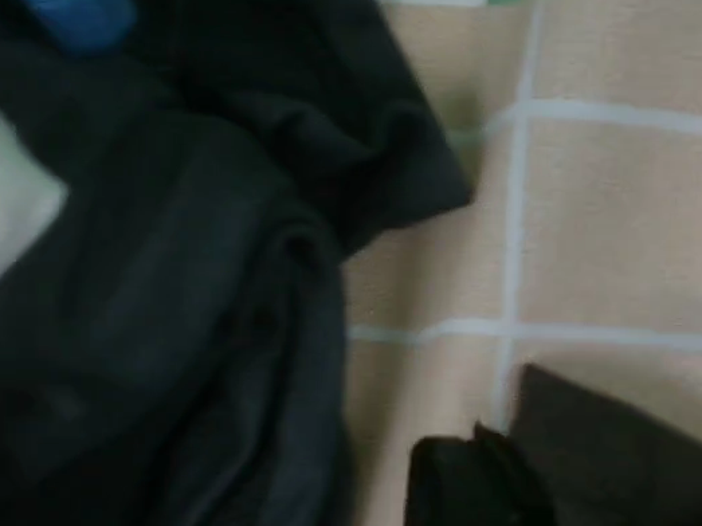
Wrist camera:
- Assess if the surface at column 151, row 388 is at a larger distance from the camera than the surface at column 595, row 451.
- no
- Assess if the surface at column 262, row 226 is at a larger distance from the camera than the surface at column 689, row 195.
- no
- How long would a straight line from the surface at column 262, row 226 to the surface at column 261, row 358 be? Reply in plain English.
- roughly 0.03 m
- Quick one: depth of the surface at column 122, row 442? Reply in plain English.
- About 0.20 m from the camera.
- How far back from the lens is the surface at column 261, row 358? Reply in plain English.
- 0.21 m, roughly.
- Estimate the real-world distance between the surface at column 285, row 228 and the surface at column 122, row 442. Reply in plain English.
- roughly 0.05 m
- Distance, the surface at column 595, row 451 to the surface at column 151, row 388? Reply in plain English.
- Around 0.08 m, point to point.
